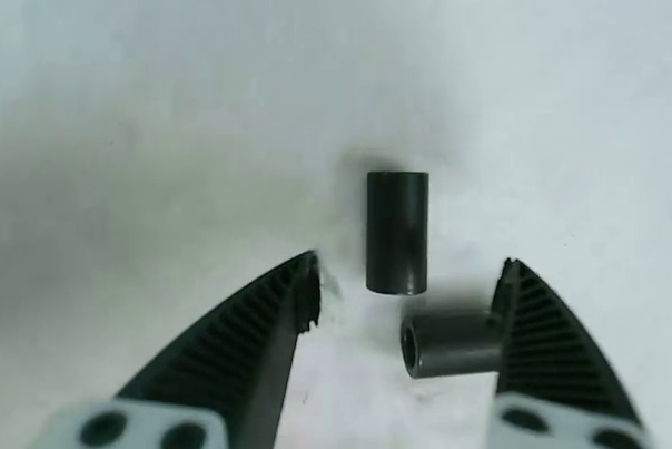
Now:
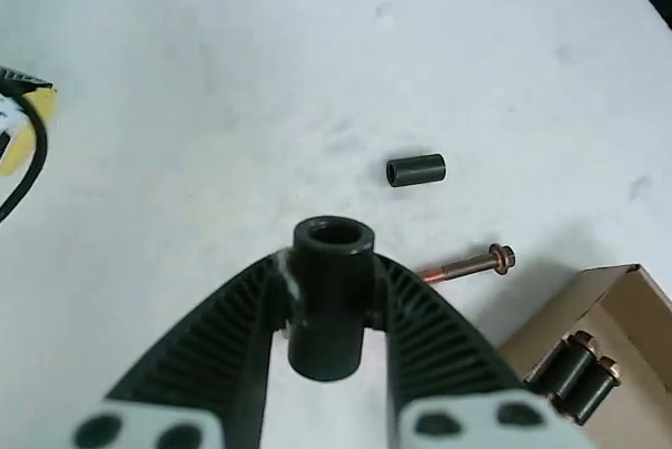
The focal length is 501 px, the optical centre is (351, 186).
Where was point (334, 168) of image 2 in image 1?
hidden
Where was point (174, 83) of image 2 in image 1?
out of view
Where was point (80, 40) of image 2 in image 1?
out of view
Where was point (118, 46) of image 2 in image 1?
out of view
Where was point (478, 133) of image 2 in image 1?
[598, 228]
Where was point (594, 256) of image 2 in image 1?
out of view
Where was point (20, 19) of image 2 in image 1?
out of view
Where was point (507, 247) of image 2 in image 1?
out of view
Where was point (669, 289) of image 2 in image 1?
out of view
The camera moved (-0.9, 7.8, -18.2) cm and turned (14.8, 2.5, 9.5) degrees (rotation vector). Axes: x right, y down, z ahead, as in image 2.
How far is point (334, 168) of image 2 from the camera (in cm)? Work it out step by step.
Same point in image 1: hidden, so can't triangulate
Estimated depth ≈ 31.4 cm
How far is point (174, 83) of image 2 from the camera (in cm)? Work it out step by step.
Same point in image 1: out of view, so can't triangulate
Estimated depth ≈ 30.7 cm
